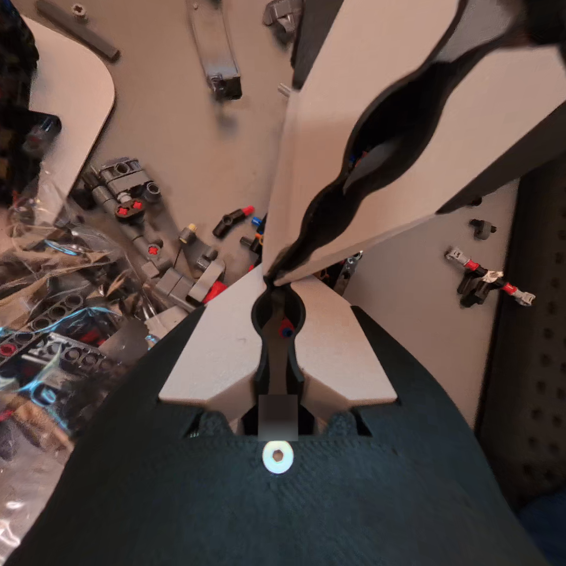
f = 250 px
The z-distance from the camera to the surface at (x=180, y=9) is 0.17 m.
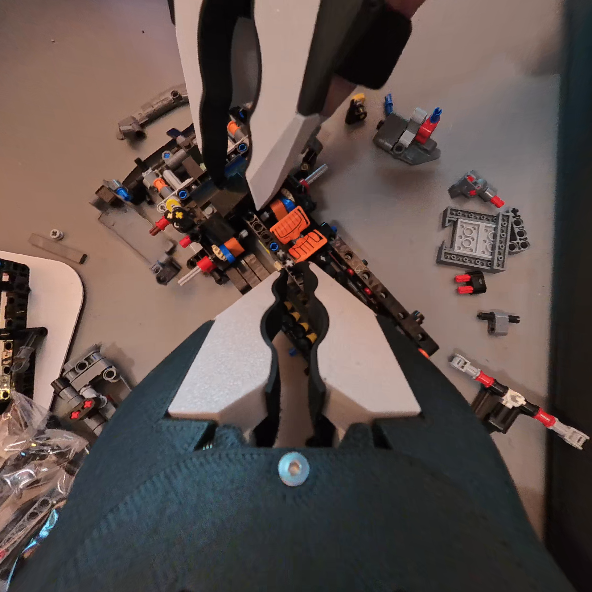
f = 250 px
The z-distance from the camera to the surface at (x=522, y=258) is 0.17 m.
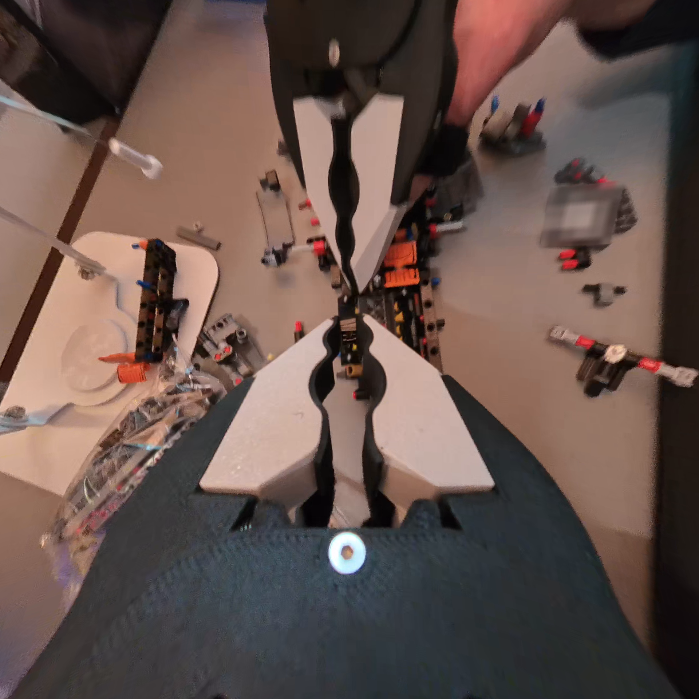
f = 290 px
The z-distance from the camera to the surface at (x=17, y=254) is 0.30 m.
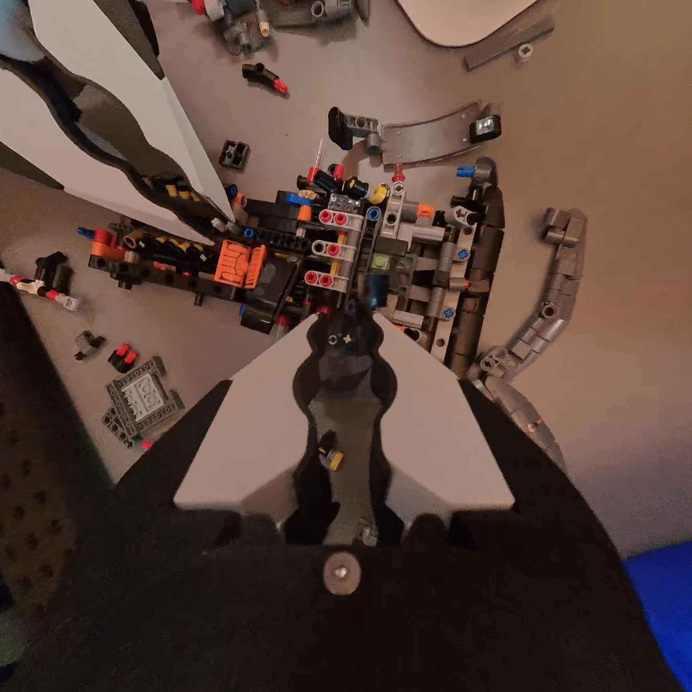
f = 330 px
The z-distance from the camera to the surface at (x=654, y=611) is 0.14 m.
